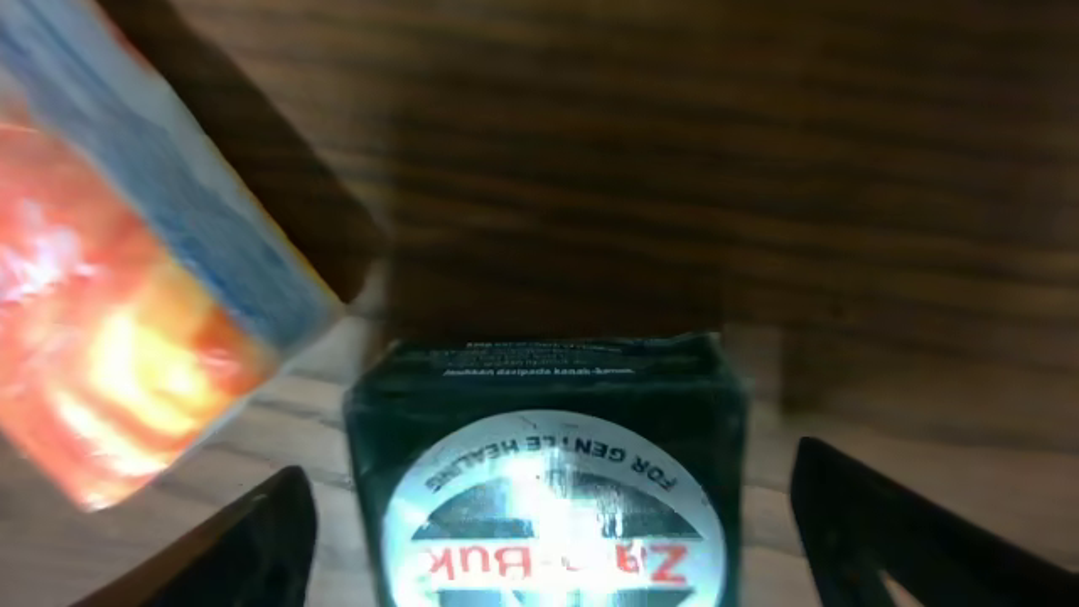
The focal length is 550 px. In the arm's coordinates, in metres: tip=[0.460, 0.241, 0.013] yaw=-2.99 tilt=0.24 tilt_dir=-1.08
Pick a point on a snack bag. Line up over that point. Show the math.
Snack bag: at (166, 297)
Where the gripper would land: (533, 502)
Error right in the picture: about -0.053 m
Error up in the picture: about 0.037 m
Picture right, in the arm's axes = (cos(yaw), sin(yaw)) = (cos(-2.99), sin(-2.99)) = (-0.989, -0.151)
Picture up, in the arm's axes = (-sin(yaw), cos(yaw)) = (0.151, -0.989)
Move = error right * picture right + error up * picture up = -0.053 * (-0.989, -0.151) + 0.037 * (0.151, -0.989) = (0.058, -0.029) m
Target = tip + move = (0.460, 0.241) + (0.058, -0.029) = (0.518, 0.212) m
Length of the move = sqrt(0.058^2 + (-0.029)^2) = 0.065 m
Already lined up (within 0.02 m)? 0.065 >= 0.02, so no
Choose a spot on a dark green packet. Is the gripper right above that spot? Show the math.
Dark green packet: at (548, 449)
Where the gripper would land: (533, 502)
Error right in the picture: about 0.004 m
Error up in the picture: about 0.018 m
Picture right, in the arm's axes = (cos(yaw), sin(yaw)) = (cos(-2.99), sin(-2.99)) = (-0.989, -0.151)
Picture up, in the arm's axes = (-sin(yaw), cos(yaw)) = (0.151, -0.989)
Move = error right * picture right + error up * picture up = 0.004 * (-0.989, -0.151) + 0.018 * (0.151, -0.989) = (-0.001, -0.018) m
Target = tip + move = (0.460, 0.241) + (-0.001, -0.018) = (0.459, 0.223) m
Length of the move = sqrt((-0.001)^2 + (-0.018)^2) = 0.018 m
Lined up (within 0.02 m)? 0.018 < 0.02, so yes
